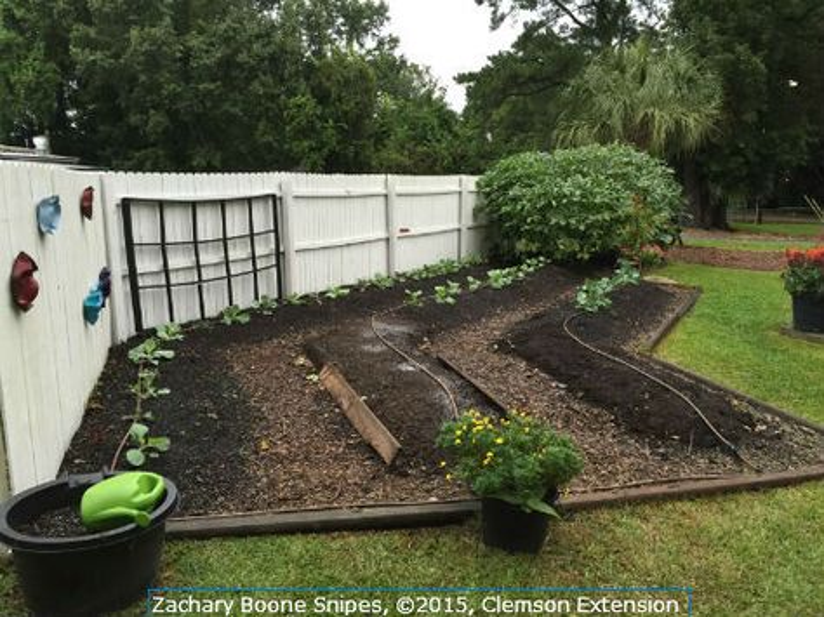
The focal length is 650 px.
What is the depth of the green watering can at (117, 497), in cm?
234.6
